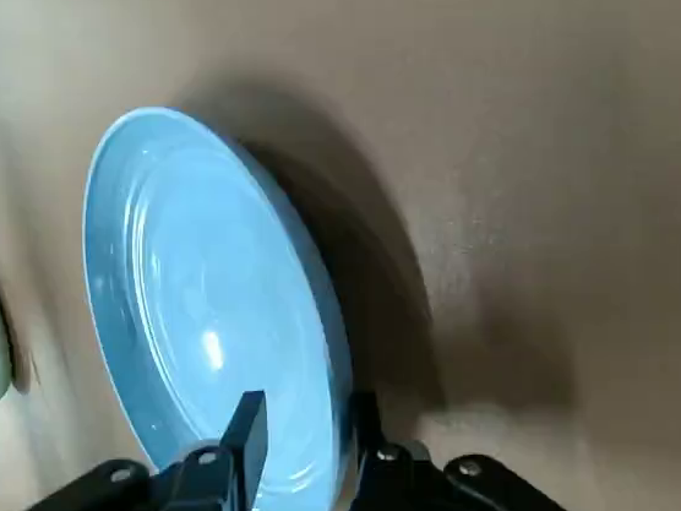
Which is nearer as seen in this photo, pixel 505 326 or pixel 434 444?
pixel 505 326

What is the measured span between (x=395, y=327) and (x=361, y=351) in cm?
1.9

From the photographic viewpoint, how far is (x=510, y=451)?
0.447ft

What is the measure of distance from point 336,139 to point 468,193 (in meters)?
0.049

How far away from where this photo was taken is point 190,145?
18.8cm

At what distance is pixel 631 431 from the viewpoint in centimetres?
11.3

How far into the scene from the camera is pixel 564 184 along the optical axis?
111 mm

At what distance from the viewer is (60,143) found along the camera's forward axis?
1.024ft

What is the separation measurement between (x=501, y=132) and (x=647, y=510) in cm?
9.8

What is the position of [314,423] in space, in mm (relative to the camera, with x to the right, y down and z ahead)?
(-10, 63, 180)

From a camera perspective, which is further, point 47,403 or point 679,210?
point 47,403

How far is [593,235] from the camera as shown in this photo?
10.9cm

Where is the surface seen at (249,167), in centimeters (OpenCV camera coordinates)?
(-2.9, -2.8, 15.2)

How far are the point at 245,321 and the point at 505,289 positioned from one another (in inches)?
4.46

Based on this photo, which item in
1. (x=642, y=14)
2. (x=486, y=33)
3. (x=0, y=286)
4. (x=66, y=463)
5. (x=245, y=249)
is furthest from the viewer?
(x=0, y=286)

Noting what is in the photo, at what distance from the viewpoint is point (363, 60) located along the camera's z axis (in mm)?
140

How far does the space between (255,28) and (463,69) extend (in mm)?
85

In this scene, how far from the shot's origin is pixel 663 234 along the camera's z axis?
100 millimetres

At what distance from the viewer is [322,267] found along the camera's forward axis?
0.153 m

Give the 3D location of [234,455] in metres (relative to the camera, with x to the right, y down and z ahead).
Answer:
(-0.026, 0.048, 0.115)

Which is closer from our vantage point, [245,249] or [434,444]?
[434,444]

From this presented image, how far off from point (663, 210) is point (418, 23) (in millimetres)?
75

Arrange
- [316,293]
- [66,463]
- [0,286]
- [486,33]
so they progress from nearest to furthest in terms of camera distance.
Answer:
[486,33]
[316,293]
[66,463]
[0,286]
